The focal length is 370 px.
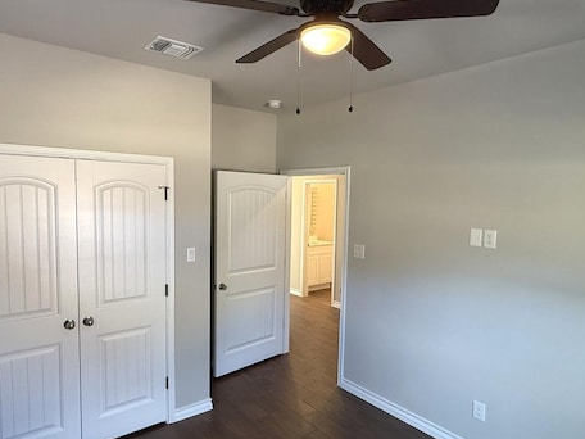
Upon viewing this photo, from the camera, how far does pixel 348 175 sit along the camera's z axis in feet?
11.1

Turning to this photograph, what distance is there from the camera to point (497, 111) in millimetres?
2459

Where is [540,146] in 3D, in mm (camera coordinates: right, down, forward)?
(1496, -435, 2278)

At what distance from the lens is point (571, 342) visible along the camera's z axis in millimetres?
2174

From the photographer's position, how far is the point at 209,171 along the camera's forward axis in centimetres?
296

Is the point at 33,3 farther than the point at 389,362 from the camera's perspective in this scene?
No

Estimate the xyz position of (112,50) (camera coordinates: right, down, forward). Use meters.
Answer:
(-1.15, -1.07, 2.35)

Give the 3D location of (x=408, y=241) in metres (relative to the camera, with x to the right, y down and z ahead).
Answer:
(0.91, 0.18, 2.94)

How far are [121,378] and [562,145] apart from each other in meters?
3.22

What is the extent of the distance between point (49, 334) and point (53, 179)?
38.6 inches

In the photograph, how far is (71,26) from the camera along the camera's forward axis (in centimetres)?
201

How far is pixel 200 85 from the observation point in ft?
9.40

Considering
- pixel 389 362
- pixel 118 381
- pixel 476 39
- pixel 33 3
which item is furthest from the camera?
pixel 389 362

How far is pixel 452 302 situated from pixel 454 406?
0.75 m

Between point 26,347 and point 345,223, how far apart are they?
2.53 m

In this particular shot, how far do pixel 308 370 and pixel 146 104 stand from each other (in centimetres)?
290

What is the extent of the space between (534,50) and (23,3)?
2.79 meters

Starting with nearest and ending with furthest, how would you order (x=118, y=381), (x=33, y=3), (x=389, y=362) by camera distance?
(x=33, y=3) < (x=118, y=381) < (x=389, y=362)

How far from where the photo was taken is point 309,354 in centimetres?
418

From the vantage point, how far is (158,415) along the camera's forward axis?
9.13ft

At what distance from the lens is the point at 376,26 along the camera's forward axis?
199 cm

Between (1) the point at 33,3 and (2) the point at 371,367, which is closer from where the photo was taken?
(1) the point at 33,3

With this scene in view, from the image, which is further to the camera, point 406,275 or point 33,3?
point 406,275
